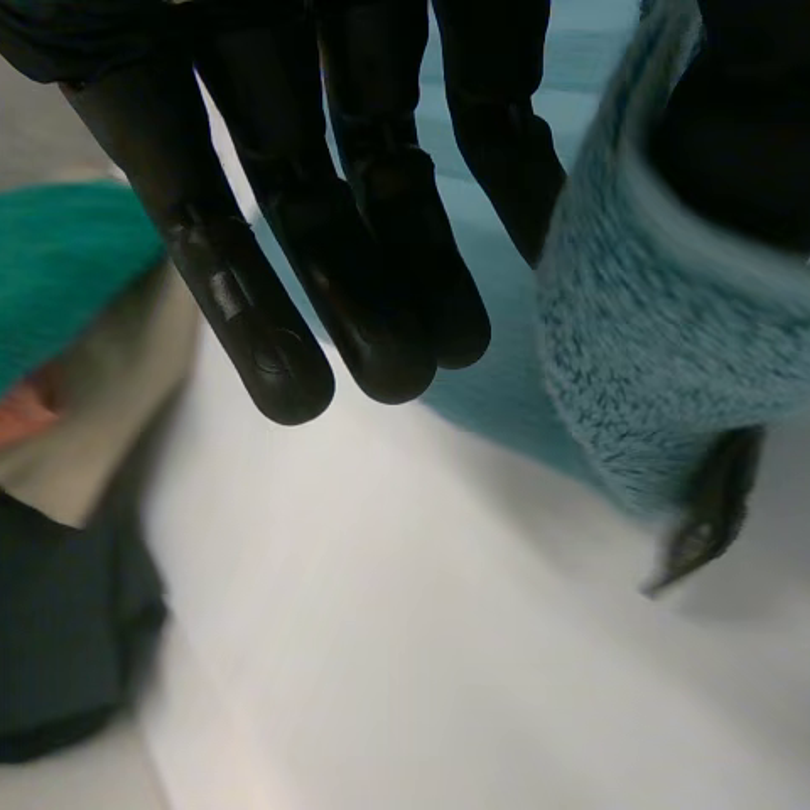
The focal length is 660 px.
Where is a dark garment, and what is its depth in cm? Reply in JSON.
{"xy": [61, 620], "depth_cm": 33.3}
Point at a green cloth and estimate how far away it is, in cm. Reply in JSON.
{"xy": [27, 262], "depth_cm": 31.7}
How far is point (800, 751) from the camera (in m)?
0.155
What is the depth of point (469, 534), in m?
0.229
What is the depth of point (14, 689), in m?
0.309
